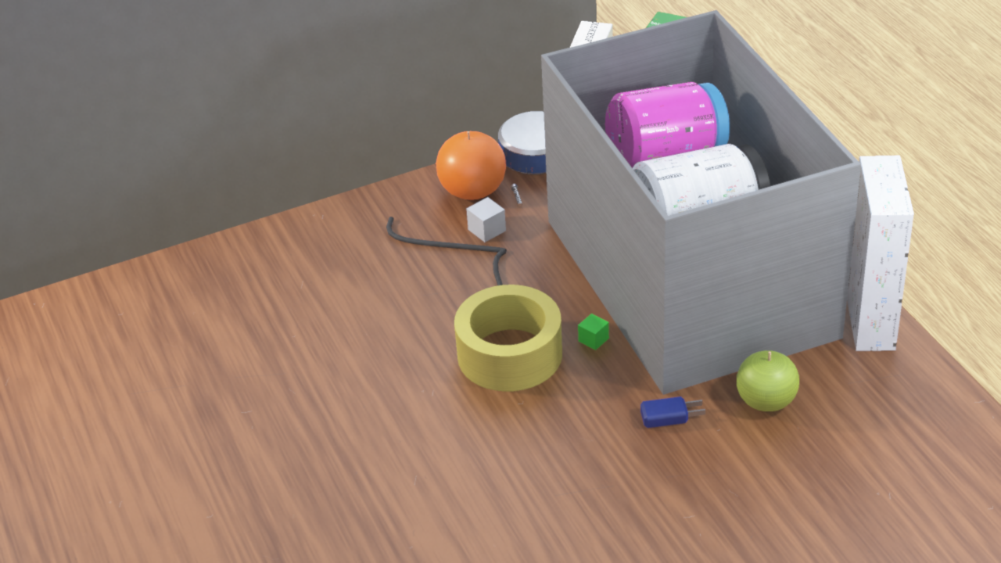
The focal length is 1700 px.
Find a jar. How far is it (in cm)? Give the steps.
Position in the image: (667, 121)
Edge pixels: (657, 87), (675, 154)
Apparent span = √((675 − 657)² + (154 − 87)²) = 69 px
True span ≈ 7.1 cm
Depth = focal length × true span / apparent span = 1700 × 7.1 / 69 = 174.9 cm
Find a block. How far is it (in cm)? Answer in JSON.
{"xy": [593, 331], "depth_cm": 171.8}
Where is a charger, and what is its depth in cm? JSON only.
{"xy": [668, 411], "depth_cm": 163.5}
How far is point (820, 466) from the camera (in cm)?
159.2
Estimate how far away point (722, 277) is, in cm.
160.6
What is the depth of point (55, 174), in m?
2.078
